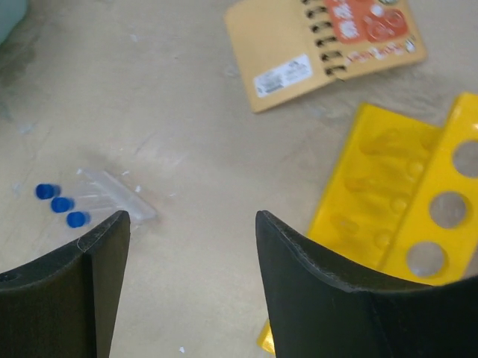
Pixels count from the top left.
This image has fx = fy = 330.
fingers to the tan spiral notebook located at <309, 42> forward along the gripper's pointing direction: 17.6 centimetres
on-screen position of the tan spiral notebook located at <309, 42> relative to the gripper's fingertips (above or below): above
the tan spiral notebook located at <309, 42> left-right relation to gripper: right
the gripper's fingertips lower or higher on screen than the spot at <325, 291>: higher
